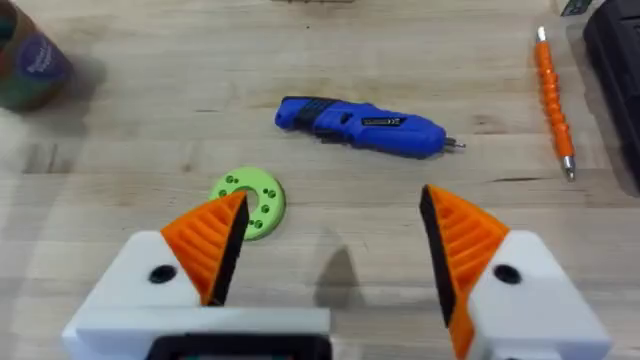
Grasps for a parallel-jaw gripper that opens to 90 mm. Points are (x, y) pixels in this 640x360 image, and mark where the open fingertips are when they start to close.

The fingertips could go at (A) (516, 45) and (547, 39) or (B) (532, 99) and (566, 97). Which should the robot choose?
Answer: B

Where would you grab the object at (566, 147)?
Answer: [[535, 103], [565, 101]]

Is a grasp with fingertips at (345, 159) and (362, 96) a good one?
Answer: Yes

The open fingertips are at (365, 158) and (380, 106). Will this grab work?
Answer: Yes

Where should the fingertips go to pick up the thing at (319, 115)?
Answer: [[347, 155], [378, 104]]

